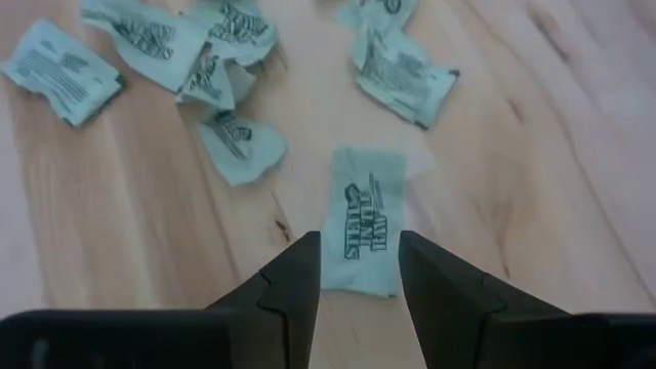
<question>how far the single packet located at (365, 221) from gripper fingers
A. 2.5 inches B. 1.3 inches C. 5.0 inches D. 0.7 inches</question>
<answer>B.</answer>
